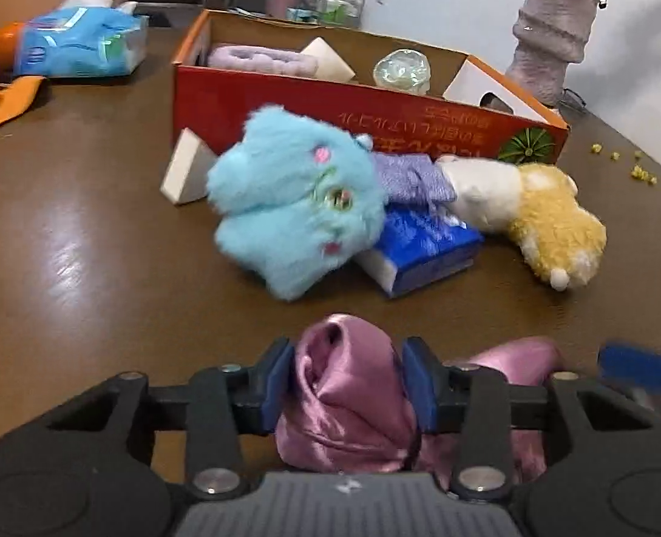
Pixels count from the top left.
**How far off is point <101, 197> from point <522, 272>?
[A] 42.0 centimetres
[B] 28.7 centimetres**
B

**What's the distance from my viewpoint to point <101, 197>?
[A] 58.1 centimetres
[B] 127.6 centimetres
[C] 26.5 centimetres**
C

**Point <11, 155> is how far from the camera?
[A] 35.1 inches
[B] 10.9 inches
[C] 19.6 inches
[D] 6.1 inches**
B

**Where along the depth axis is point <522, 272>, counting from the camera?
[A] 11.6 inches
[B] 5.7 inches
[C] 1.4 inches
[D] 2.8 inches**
A

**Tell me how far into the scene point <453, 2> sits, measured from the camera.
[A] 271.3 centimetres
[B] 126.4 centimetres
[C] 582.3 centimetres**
B

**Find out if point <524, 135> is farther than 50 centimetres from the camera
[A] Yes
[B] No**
B

